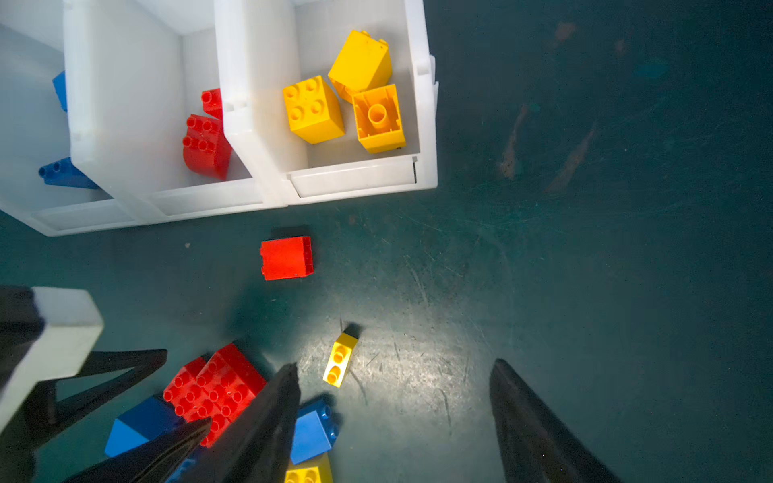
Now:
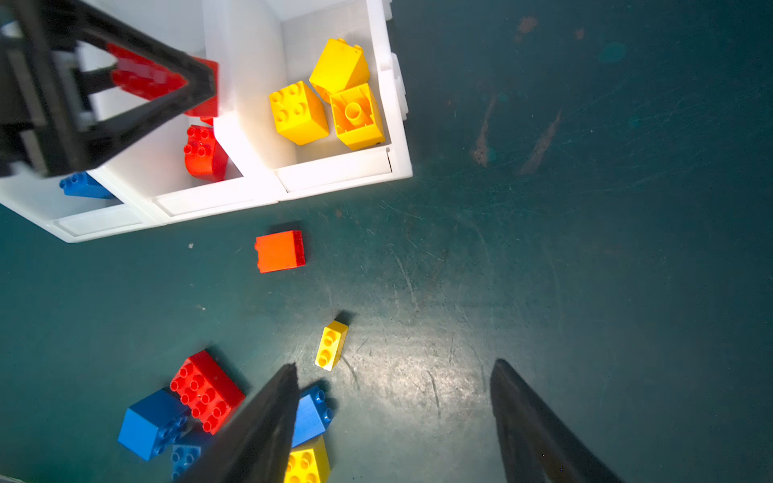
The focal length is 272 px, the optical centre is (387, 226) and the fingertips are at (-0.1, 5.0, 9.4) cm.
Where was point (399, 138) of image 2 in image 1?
[428, 148]
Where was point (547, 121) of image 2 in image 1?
[579, 136]
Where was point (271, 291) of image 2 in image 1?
[275, 298]
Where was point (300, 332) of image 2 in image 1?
[306, 343]
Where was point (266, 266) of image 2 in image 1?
[271, 273]
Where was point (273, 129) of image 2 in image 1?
[286, 126]
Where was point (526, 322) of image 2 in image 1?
[545, 344]
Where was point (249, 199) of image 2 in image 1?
[255, 201]
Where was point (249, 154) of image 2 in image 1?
[259, 154]
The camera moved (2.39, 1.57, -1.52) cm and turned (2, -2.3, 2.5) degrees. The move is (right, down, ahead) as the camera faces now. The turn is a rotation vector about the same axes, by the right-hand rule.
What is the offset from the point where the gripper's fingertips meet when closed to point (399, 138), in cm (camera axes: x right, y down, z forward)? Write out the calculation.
Same point in image 1: (428, 148)
Lens distortion: small
With the camera's turn undone = (428, 148) rotated by (-2, 2.3, -2.5) degrees = (436, 156)
Disparity in x = 436 - 399 = 37 px
Pixels from centre = 436 - 387 = 49 px
Depth = (focal length * move right - pixels from centre * move ahead) / disparity = (272 * 2.39 - 49 * (-1.52)) / 37 = (650.08 - (-74.48)) / 37 = 724.56 / 37 = 19.6 cm
Right of the camera ~ 0.9 cm
Down from the camera ~ -5.9 cm
From the fingertips = (right, down, depth) - fingertips = (0.9, -5.9, 19.6) - (-0.1, 5.0, 9.4) = (1.0, -10.9, 10.2) cm
Would the fingertips close on that exact spot? no
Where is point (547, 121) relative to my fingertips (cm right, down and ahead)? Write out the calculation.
Same point in image 1: (579, 136)
Lens distortion: small
With the camera's turn undone = (579, 136) rotated by (-2, 2.3, -2.5) degrees = (589, 135)
Disparity in x = 589 - 547 = 42 px
Pixels from centre = 589 - 387 = 202 px
Depth = (focal length * move right - pixels from centre * move ahead) / disparity = (272 * 2.39 - 202 * (-1.52)) / 42 = (650.08 - (-307.04)) / 42 = 957.12 / 42 = 22.8 cm
Right of the camera ~ 13.4 cm
Down from the camera ~ -8.2 cm
From the fingertips = (right, down, depth) - fingertips = (13.4, -8.2, 22.8) - (-0.1, 5.0, 9.4) = (13.5, -13.2, 13.4) cm
Would the fingertips close on that exact spot? no
